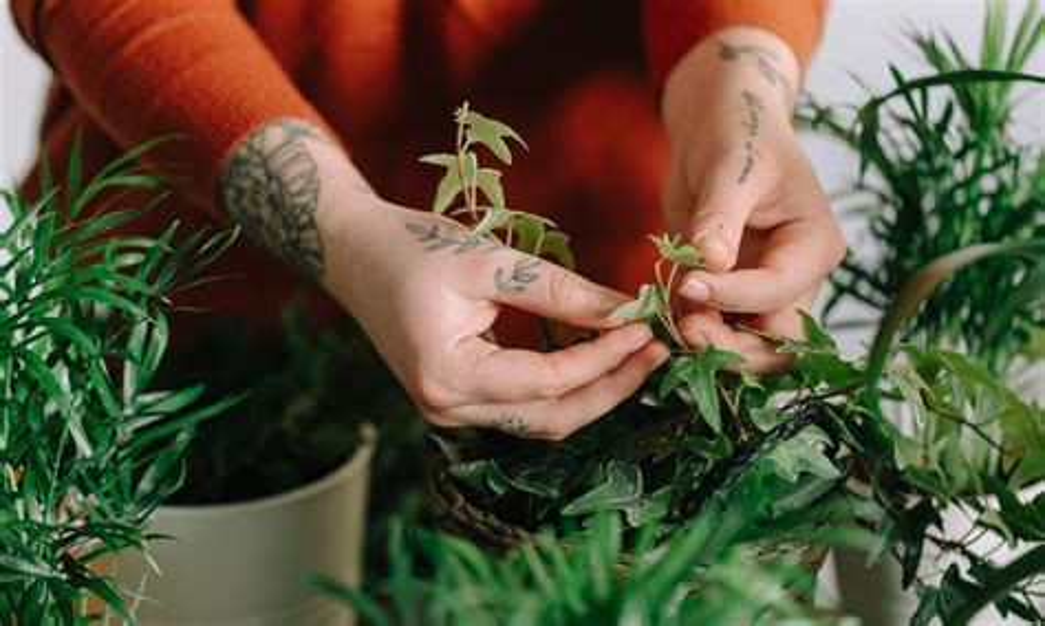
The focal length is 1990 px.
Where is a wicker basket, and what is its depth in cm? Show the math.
Location: (516, 536)
Endpoints: (433, 510), (821, 563)
Span in the image = sqrt((821 - 433)^2 + (563 - 510)^2) = 392 px
Actual span ≈ 20.0 cm
Distance from the camera = focal length * actual span / span in the image = 1990 * 20.0 / 392 = 101.5 cm
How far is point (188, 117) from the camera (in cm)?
115.2
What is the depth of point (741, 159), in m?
1.057
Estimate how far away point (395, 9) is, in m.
1.324
